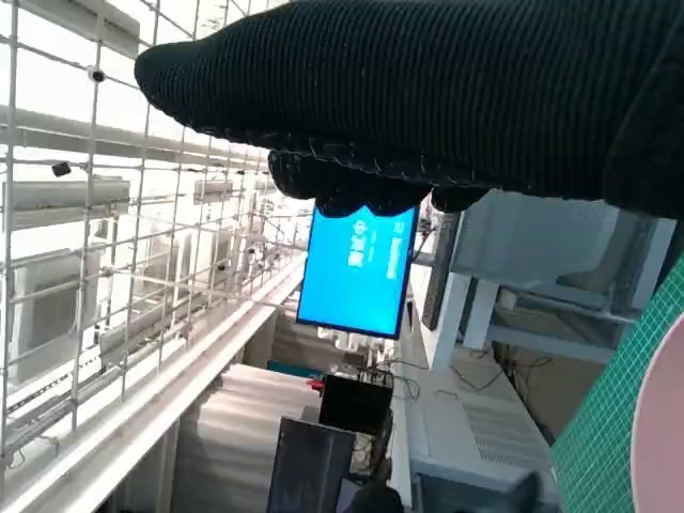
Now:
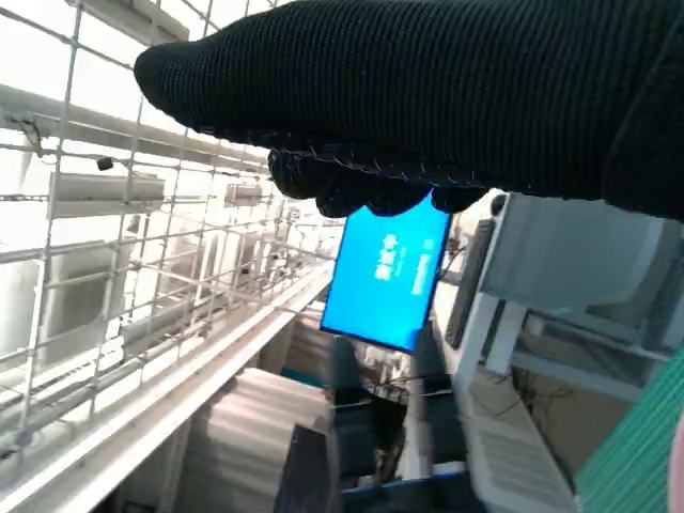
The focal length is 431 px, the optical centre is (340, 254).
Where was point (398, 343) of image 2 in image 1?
[377, 329]
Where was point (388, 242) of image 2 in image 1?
[358, 227]
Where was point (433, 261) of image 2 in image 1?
[404, 244]
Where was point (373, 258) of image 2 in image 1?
[345, 245]
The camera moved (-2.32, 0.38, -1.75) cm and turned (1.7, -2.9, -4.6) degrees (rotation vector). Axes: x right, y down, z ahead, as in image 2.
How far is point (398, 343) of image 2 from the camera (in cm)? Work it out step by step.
Match in image 1: (377, 329)
Lens distortion: small
With the camera's turn undone = (377, 329) rotated by (-1.7, 2.9, 4.6) degrees = (393, 346)
Shift in x = 393 - 398 = -5 px, too small to triangulate
Estimated depth ~ 138.5 cm
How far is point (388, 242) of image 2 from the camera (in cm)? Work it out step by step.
Match in image 1: (358, 227)
Lens distortion: small
With the camera's turn undone = (358, 227) rotated by (-1.7, 2.9, 4.6) degrees = (381, 242)
Shift in x = 381 - 388 = -7 px, too small to triangulate
Estimated depth ~ 142.3 cm
